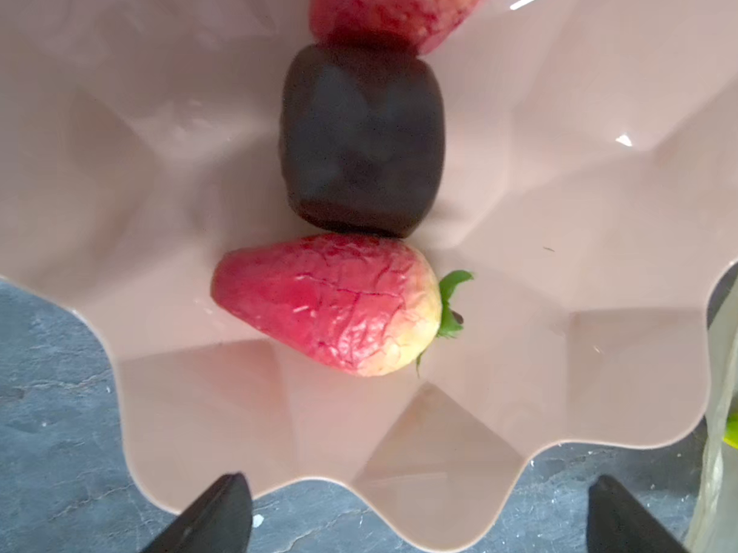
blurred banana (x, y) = Not in the image.
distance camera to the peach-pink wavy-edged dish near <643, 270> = 151 mm.
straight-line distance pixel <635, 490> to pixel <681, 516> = 50 mm.
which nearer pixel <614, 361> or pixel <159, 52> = Pixel <159, 52>.
